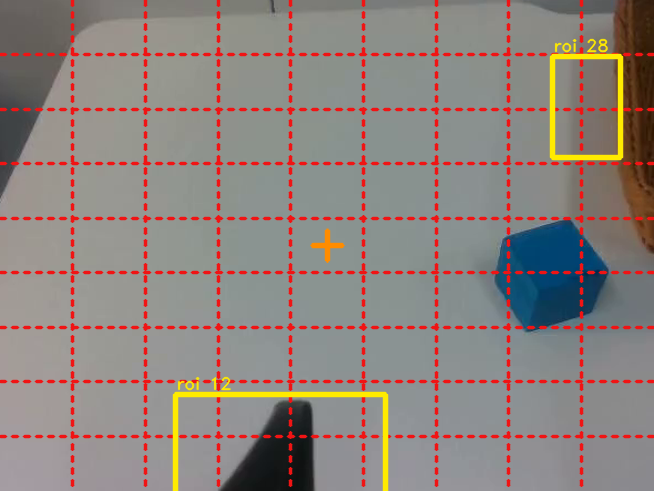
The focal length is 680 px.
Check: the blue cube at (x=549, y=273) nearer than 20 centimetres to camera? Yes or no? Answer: no
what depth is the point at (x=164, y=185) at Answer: From the lens, the point at (x=164, y=185) is about 57.7 centimetres away.
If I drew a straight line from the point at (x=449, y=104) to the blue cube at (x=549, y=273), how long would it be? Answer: Straight-line distance, the point at (x=449, y=104) to the blue cube at (x=549, y=273): 24.5 centimetres.
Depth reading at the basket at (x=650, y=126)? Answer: Seen from the camera, the basket at (x=650, y=126) lies at a depth of 57.4 centimetres.
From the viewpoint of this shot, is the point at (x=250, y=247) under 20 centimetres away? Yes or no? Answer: no
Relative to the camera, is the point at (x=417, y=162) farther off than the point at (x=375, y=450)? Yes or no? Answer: yes
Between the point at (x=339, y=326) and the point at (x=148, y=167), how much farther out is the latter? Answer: The camera's distance to the point at (x=148, y=167) is greater than its distance to the point at (x=339, y=326) by 11.9 centimetres.
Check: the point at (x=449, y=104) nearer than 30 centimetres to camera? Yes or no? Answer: no
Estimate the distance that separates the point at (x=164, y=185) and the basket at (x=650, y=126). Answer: Straight-line distance, the point at (x=164, y=185) to the basket at (x=650, y=126): 41.1 centimetres.
